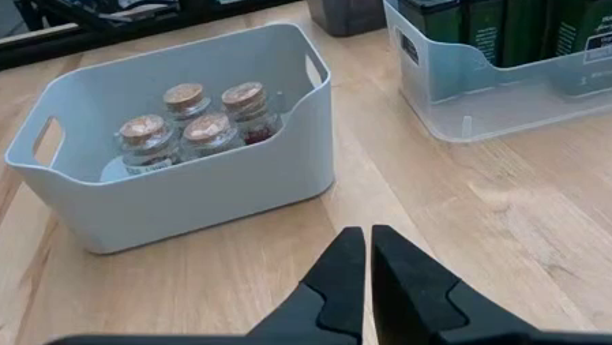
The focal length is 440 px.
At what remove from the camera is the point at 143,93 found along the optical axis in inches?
14.34

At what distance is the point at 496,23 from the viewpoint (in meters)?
0.336

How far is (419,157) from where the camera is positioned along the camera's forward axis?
31.8cm

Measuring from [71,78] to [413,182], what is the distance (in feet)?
0.889

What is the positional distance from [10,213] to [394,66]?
1.186 ft

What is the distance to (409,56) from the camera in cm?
34.0

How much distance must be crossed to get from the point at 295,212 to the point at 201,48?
0.159 metres

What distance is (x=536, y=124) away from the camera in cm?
32.1

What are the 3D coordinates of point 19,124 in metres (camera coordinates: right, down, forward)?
(-0.305, -0.051, 0.479)

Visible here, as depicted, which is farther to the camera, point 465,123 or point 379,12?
point 379,12

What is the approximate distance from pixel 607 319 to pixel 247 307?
0.177 m

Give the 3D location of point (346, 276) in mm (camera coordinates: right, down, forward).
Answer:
(7, 18, 76)

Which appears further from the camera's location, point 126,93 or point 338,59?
point 338,59

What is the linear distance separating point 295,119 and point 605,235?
0.185m

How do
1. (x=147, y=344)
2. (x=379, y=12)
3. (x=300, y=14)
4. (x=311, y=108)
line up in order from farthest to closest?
1. (x=300, y=14)
2. (x=379, y=12)
3. (x=311, y=108)
4. (x=147, y=344)

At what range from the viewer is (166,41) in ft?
2.069

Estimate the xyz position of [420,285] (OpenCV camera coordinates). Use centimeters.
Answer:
(1.9, 1.9, 7.2)

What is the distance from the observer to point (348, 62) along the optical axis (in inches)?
18.34

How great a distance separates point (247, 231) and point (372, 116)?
152 mm

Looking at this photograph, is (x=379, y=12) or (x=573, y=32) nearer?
(x=573, y=32)

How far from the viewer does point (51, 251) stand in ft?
1.000

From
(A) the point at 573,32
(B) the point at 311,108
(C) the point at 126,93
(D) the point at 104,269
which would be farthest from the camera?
(C) the point at 126,93

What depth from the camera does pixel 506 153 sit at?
305 millimetres
